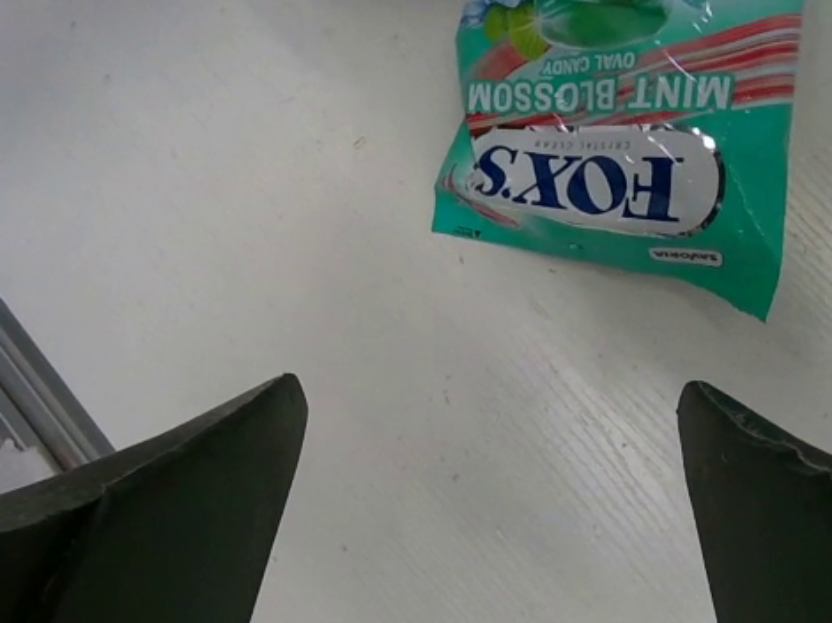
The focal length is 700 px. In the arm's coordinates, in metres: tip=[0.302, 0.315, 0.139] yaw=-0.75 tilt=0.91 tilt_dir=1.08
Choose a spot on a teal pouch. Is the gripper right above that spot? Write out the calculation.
Teal pouch: at (631, 57)
Spot straight below the gripper: (603, 359)
Gap right in the image ~ 0.015 m
Gap up in the image ~ 0.101 m
Image right, in the arm's axes = (cos(yaw), sin(yaw)) = (cos(-0.75), sin(-0.75)) = (0.732, -0.682)
Image up, in the arm's axes = (-sin(yaw), cos(yaw)) = (0.682, 0.732)
Move = gap right * image right + gap up * image up = 0.015 * (0.732, -0.682) + 0.101 * (0.682, 0.732) = (0.080, 0.064) m
Target = tip + move = (0.302, 0.315) + (0.080, 0.064) = (0.382, 0.379) m
Distance to move = sqrt(0.080**2 + 0.064**2) = 0.102 m
Lined up (within 0.02 m)? 0.102 >= 0.02, so no
